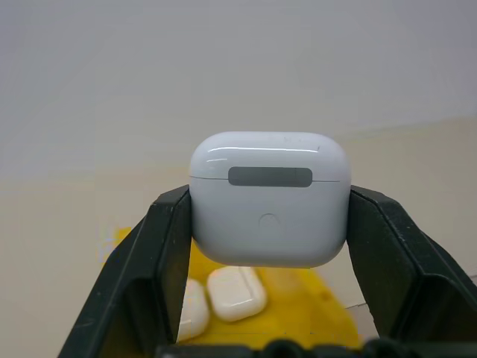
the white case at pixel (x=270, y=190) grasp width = 0.05 m
